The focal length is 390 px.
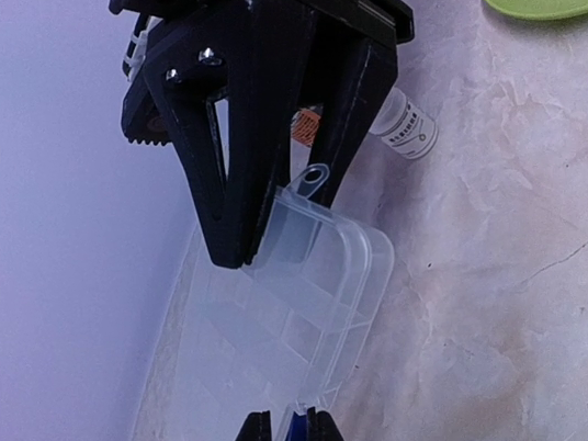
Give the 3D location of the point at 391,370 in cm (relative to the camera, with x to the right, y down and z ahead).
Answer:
(5.4, 8.2, 19.8)

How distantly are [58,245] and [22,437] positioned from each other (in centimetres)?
31.0

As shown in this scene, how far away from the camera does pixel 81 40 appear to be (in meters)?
0.541

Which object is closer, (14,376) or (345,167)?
(345,167)

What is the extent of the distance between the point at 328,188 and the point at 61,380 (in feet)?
1.845

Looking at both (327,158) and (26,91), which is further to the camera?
(26,91)

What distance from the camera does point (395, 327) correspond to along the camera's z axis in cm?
20.8

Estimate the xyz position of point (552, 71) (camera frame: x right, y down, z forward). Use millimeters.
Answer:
(148, -86, 177)

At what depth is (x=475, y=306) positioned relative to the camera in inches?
6.79

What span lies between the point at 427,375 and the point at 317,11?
0.556ft

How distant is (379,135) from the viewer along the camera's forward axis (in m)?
0.236

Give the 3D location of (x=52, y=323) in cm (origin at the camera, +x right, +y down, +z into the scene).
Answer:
(-35.7, 14.9, 48.1)

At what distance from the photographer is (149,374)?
51.8cm

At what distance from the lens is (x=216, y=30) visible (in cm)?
9.8

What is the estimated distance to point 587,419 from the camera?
10.5 cm

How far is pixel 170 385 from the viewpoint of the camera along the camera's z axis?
439 millimetres

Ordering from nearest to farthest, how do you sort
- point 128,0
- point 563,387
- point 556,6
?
point 128,0 → point 563,387 → point 556,6

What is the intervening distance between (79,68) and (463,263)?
62.4cm

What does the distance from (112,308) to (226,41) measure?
0.543 m

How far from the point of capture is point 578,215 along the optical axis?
0.143 m

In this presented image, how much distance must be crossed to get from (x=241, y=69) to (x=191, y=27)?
0.095 ft

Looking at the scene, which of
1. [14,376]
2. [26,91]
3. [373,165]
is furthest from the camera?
[26,91]

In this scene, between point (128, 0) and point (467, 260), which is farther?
point (467, 260)
